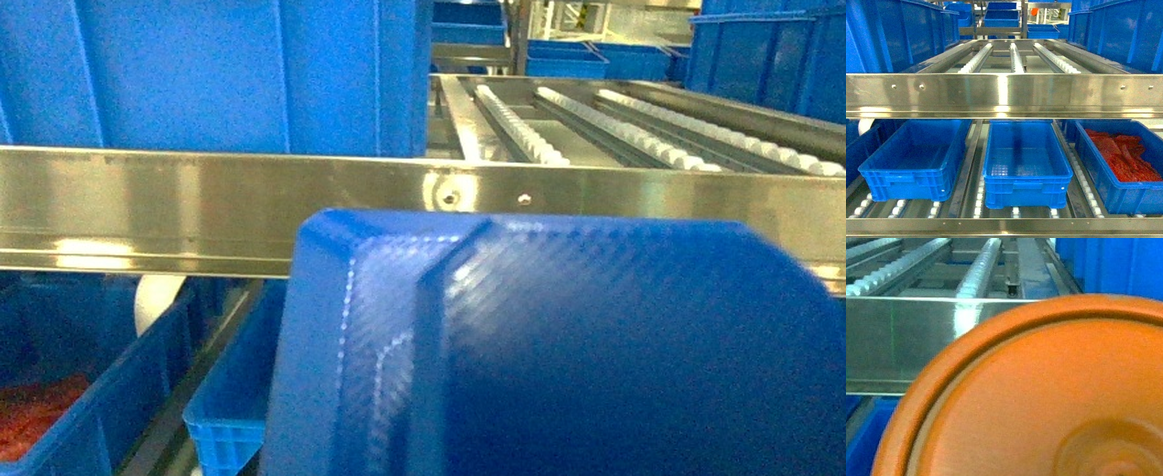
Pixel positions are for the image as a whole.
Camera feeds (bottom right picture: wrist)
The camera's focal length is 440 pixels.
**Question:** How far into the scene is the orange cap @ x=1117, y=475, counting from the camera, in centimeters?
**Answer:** 8.9

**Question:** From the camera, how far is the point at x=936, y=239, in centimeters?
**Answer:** 117.1

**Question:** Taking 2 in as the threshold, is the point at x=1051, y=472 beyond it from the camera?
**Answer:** yes

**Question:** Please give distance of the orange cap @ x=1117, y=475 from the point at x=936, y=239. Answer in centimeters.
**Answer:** 115.0

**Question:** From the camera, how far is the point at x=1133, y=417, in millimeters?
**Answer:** 96

